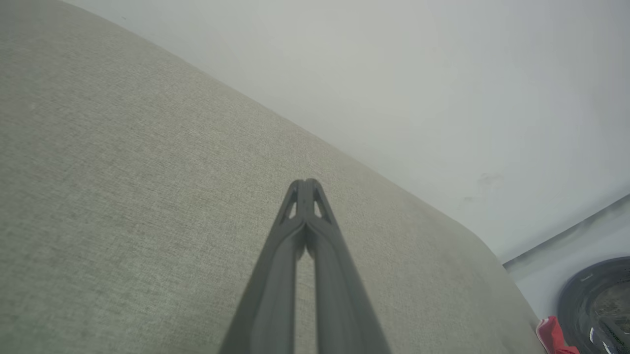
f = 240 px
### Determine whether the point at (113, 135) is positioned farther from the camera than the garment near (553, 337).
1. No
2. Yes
1

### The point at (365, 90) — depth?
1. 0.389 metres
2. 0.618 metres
2

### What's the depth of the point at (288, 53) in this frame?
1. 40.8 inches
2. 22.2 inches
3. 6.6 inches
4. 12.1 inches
2

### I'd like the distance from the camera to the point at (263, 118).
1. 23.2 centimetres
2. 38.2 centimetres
2

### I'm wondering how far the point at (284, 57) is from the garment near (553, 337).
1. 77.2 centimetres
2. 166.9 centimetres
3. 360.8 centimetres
1

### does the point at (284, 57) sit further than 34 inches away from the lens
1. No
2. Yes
1

